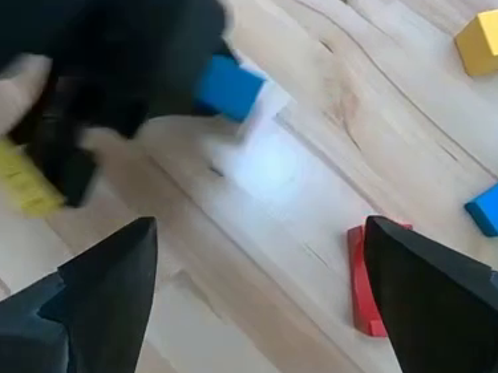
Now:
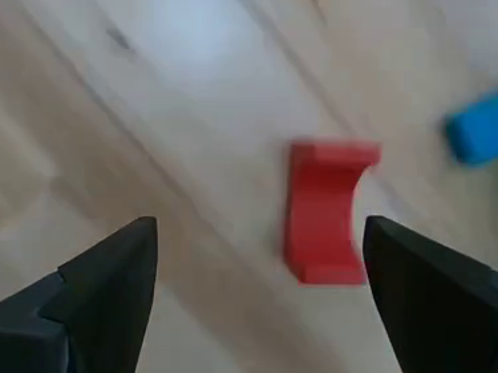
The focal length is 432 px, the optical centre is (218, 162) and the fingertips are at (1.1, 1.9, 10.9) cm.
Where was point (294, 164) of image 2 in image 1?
[351, 245]
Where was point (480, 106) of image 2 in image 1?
[490, 189]
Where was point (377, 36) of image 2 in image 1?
[398, 149]
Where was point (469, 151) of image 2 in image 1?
[487, 225]
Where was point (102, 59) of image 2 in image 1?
[205, 185]
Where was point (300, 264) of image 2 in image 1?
[366, 323]
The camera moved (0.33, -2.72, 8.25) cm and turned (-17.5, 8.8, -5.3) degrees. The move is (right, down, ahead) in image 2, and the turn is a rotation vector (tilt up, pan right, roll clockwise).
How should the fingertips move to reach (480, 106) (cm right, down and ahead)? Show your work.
In image 1: (490, 189)
Lens distortion: small
Corrected for the turn = (490, 189) rotated by (17.5, -8.8, 5.3) degrees = (411, 79)
Shift in x = 411 - 480 = -69 px
Pixels from centre = 411 - 218 = 193 px
Depth = (focal length * move right - pixels from centre * move ahead) / shift = (432 * 0.33 - 193 * 8.25) / (-69) = (142.56 - 1592.25) / (-69) = -1449.69 / (-69) = 21.0 cm
Right of the camera: about 12.9 cm
Down from the camera: about -2.7 cm
Offset = (right, down, depth) - fingertips = (12.9, -2.7, 21.0) - (1.1, 1.9, 10.9) = (11.8, -4.6, 10.1) cm
Would closing now pinch that exact spot? no
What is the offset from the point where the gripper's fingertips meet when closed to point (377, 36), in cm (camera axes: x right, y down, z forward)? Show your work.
In image 1: (398, 149)
Lens distortion: small
Corrected for the turn = (398, 149) rotated by (17.5, -8.8, 5.3) degrees = (337, 30)
Shift in x = 337 - 377 = -40 px
Pixels from centre = 337 - 218 = 119 px
Depth = (focal length * move right - pixels from centre * move ahead) / shift = (432 * 0.33 - 119 * 8.25) / (-40) = (142.56 - 981.75) / (-40) = -839.19 / (-40) = 21.0 cm
Right of the camera = (x - centre x) * depth / focal length = (377 - 218) * 21.0 / 432 = 7.7 cm
Down from the camera = (y - centre y) * depth / focal length = (36 - 162) * 21.0 / 432 = -6.1 cm
Offset = (right, down, depth) - fingertips = (7.7, -6.1, 21.0) - (1.1, 1.9, 10.9) = (6.6, -8.0, 10.1) cm
Would closing now pinch that exact spot? no
